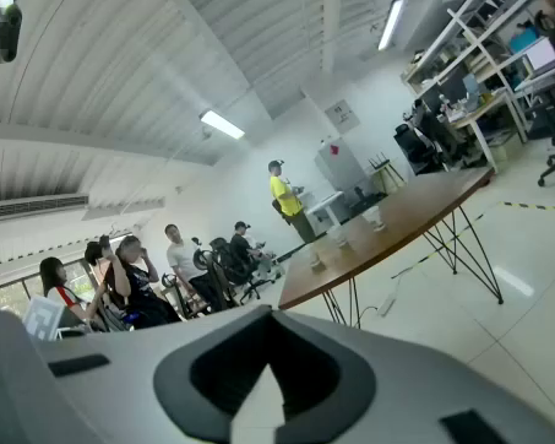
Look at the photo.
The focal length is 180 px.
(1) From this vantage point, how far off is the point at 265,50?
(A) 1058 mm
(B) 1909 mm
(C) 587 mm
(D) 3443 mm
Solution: B
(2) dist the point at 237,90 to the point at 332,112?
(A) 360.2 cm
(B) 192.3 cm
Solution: B
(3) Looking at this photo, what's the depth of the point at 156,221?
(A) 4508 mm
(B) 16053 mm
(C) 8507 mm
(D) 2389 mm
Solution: A
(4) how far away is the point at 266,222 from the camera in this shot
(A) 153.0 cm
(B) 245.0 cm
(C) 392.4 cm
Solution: C
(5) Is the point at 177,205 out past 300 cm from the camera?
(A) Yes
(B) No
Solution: A
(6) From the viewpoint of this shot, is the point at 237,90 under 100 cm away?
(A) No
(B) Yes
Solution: A
